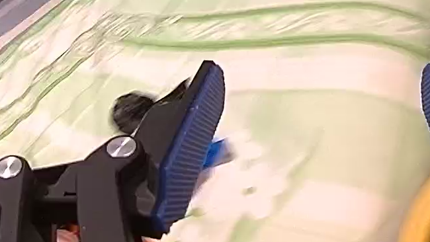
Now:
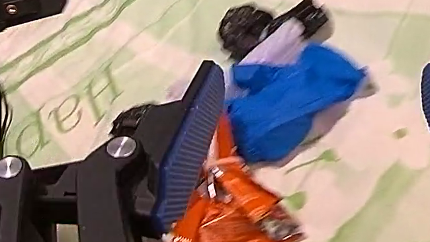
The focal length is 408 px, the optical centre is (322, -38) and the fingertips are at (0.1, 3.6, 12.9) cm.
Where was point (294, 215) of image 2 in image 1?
out of view
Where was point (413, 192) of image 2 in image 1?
[257, 236]
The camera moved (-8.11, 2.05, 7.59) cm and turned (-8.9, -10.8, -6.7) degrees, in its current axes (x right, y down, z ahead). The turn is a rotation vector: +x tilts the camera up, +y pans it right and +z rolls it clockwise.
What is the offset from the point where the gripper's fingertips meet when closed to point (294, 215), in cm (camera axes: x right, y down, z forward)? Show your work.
Same point in image 1: out of view, so can't triangulate
Depth: about 24.5 cm
Right of the camera: about -2.0 cm
Down from the camera: about 17.8 cm
From the fingertips = (right, down, depth) - fingertips = (-2.0, 17.8, 24.5) - (0.1, 3.6, 12.9) = (-2.1, 14.2, 11.6) cm
Between the fingers? no
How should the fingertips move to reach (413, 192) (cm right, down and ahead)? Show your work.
Same point in image 1: (257, 236)
Lens distortion: too large to triangulate
Depth: about 23.8 cm
Right of the camera: about 6.1 cm
Down from the camera: about 15.5 cm
From the fingertips = (right, down, depth) - fingertips = (6.1, 15.5, 23.8) - (0.1, 3.6, 12.9) = (6.0, 11.9, 10.9) cm
Between the fingers? no
